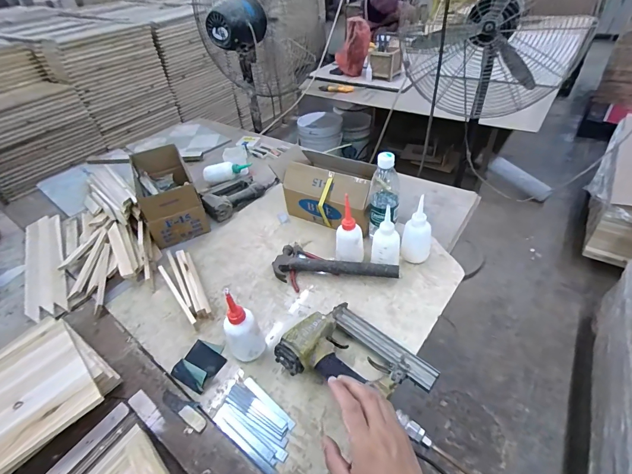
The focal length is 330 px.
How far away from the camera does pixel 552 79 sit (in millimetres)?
1044

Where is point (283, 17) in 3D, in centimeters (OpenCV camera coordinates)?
(-21.9, -145.6, 219.1)

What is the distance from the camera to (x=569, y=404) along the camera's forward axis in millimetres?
1098

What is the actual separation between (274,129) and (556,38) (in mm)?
1810

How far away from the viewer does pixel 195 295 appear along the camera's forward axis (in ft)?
2.313

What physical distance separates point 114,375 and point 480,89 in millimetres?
1311

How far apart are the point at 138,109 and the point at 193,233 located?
1193 mm

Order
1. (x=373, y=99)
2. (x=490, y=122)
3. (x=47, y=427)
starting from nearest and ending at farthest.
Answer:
(x=47, y=427)
(x=490, y=122)
(x=373, y=99)

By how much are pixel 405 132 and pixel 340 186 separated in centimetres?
146.5

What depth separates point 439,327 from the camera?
1.392 metres

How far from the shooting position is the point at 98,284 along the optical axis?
2.500ft

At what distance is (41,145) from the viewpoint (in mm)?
1615

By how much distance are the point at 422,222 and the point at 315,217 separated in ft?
0.906

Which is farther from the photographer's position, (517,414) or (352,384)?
(517,414)

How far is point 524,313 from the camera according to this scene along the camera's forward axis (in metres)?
1.378

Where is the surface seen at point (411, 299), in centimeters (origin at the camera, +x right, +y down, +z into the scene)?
(19.5, 12.7, 67.0)

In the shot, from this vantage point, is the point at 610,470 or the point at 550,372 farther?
the point at 550,372

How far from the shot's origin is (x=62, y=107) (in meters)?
1.495

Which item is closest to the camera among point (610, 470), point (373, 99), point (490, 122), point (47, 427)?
point (47, 427)

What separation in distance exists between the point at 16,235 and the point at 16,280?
10.43 inches

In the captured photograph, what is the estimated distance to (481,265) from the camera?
158.6cm

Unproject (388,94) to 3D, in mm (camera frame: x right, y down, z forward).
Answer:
(365, -723, 1672)

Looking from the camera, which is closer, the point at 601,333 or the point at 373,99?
the point at 601,333
